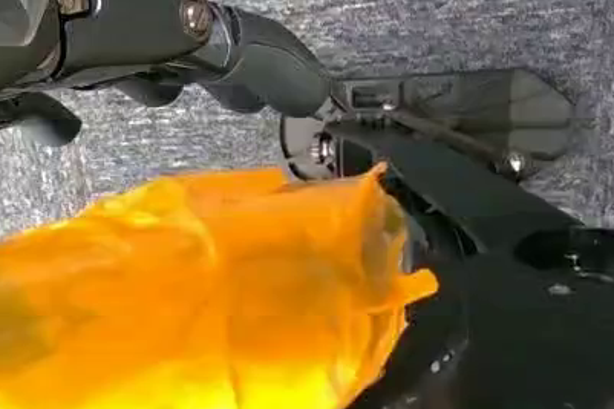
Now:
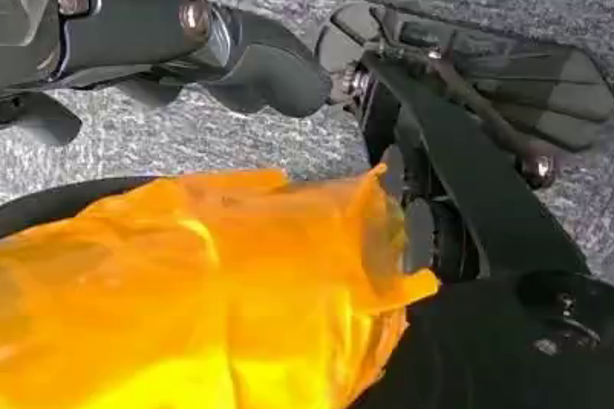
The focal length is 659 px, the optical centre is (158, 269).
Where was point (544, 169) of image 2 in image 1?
[517, 163]
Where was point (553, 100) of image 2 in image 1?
[514, 118]
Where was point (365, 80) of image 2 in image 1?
[331, 146]
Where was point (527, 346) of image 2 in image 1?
[540, 294]
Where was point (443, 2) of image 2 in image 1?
[382, 63]
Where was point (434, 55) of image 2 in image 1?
[389, 107]
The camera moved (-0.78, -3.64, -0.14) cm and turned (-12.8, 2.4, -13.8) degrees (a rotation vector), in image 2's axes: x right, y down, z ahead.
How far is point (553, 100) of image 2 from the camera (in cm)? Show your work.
In image 1: (514, 118)
Lens distortion: small
Without the rotation = (514, 118) rotated by (12.8, -2.4, 13.8) degrees = (545, 53)
Shift in y = 53 - 100 = -47 px
Pixels from centre = 53 - 269 = -216 px
Depth = (focal length * move down - pixels from centre * move ahead) / shift = (659 * (-3.64) - (-216) * (-0.14)) / (-47) = (-2398.76 - 30.24) / (-47) = -2429 / (-47) = 51.7 cm
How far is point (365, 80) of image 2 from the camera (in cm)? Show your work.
In image 1: (331, 146)
Lens distortion: small
Without the rotation = (331, 146) rotated by (12.8, -2.4, 13.8) degrees = (355, 34)
Shift in y = 34 - 80 = -46 px
Pixels from centre = 34 - 269 = -235 px
Depth = (focal length * move down - pixels from centre * move ahead) / shift = (659 * (-3.64) - (-235) * (-0.14)) / (-46) = (-2398.76 - 32.9) / (-46) = -2431.66 / (-46) = 52.9 cm
